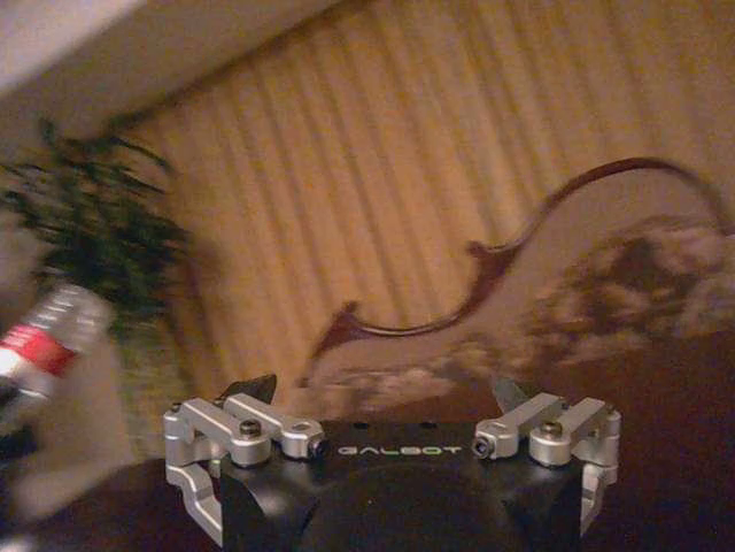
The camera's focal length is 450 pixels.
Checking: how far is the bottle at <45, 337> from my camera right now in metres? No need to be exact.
0.5 metres.
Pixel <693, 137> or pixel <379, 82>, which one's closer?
Pixel <693, 137>.
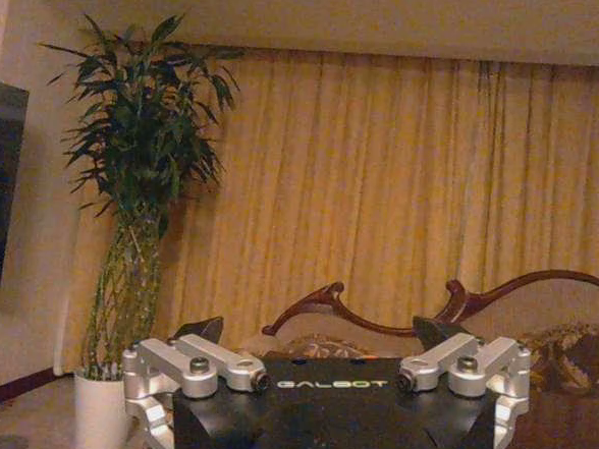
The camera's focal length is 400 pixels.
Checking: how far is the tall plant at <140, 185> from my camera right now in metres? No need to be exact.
2.0 metres.
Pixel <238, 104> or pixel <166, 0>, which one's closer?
Pixel <166, 0>.
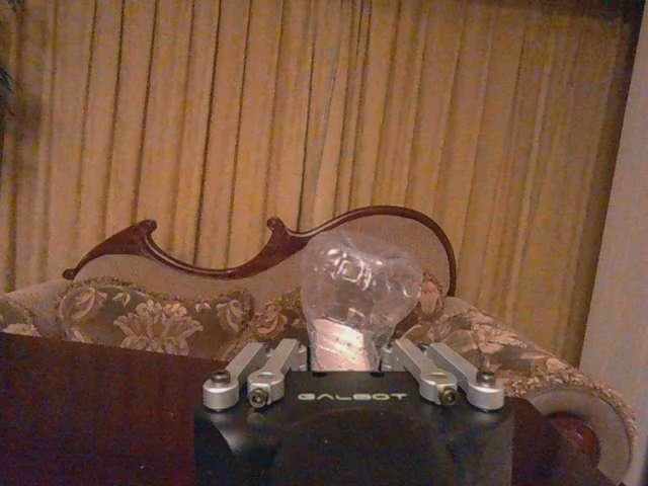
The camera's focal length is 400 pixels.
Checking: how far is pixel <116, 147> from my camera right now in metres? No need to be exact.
2.2 metres.
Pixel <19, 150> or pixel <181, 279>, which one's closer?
Pixel <181, 279>.
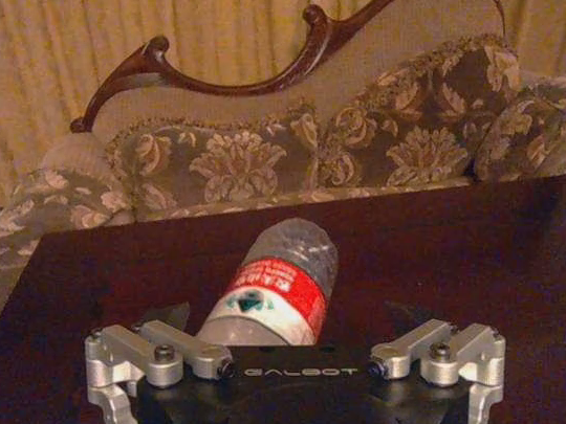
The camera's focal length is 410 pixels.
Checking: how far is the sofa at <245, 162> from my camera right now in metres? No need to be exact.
1.4 metres.
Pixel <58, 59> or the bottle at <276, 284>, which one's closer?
The bottle at <276, 284>.
